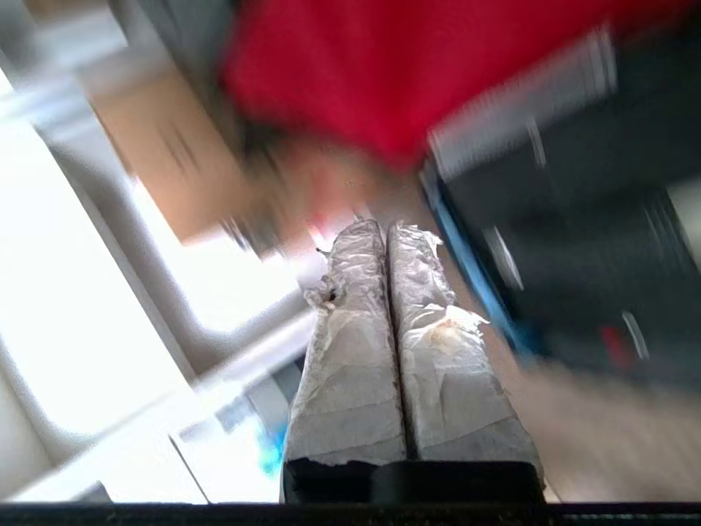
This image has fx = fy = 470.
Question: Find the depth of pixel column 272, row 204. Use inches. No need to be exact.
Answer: 23

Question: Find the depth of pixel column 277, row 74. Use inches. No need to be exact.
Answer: 14

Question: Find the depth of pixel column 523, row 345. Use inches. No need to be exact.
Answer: 17

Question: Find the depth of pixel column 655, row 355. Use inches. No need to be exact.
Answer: 12

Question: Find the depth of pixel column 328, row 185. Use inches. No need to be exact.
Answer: 24

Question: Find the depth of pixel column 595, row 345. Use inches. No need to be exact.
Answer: 14

